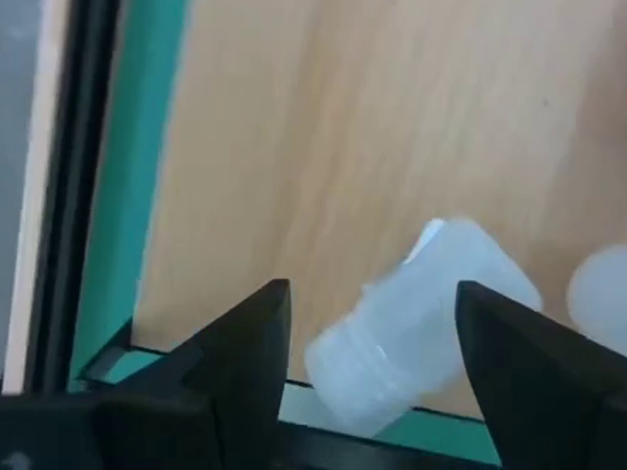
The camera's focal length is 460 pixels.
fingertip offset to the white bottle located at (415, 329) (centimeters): right 1, then down 2, then forward 2
